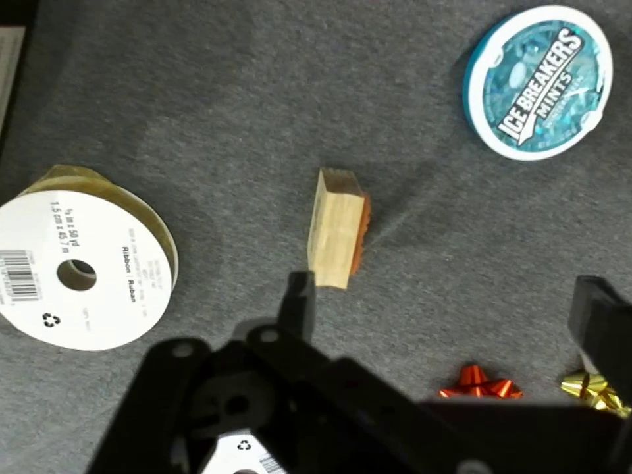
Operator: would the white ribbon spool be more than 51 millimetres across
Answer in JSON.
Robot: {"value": true}
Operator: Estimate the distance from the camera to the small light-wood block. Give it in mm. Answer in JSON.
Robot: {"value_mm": 238}
